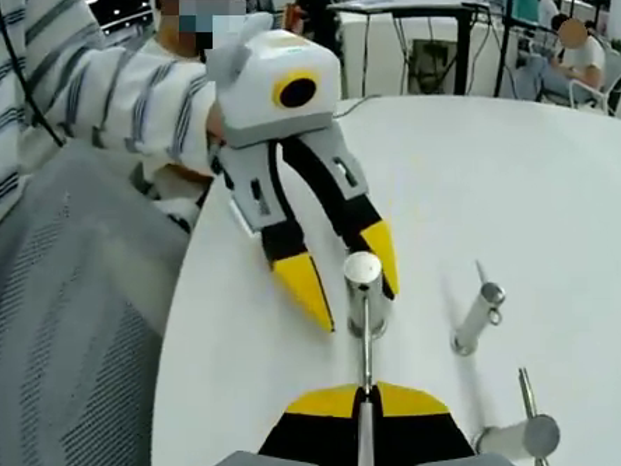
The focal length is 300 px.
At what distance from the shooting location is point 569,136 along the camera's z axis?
1.051 ft

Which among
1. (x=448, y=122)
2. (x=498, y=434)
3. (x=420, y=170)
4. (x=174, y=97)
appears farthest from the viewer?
(x=448, y=122)

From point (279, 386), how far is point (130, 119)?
0.859ft

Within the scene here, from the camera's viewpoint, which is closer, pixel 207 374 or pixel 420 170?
pixel 207 374

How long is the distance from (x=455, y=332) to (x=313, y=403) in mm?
127

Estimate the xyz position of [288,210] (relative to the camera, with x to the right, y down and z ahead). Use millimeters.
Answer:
(-13, -14, 182)

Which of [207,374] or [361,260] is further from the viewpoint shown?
[207,374]

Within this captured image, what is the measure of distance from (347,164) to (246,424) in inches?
7.28

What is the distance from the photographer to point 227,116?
166 mm

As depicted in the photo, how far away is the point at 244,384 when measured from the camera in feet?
0.574

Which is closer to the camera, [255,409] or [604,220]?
[255,409]

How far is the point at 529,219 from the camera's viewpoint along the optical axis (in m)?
0.224

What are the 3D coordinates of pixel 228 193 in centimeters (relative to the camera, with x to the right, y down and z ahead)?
(-9.3, -4.4, 32.4)

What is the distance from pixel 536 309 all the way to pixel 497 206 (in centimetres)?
11.4

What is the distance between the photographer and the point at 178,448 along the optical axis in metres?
0.147

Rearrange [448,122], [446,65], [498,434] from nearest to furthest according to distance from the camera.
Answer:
1. [498,434]
2. [448,122]
3. [446,65]

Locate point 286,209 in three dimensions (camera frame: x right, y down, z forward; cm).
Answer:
(-1.5, -1.5, 18.1)

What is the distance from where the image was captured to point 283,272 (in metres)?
0.162

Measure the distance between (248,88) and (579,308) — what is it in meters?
0.277

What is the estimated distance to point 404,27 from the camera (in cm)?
146.7

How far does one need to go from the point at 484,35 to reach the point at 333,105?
1934 millimetres

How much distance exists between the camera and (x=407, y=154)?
0.319 meters

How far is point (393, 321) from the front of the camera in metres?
0.186
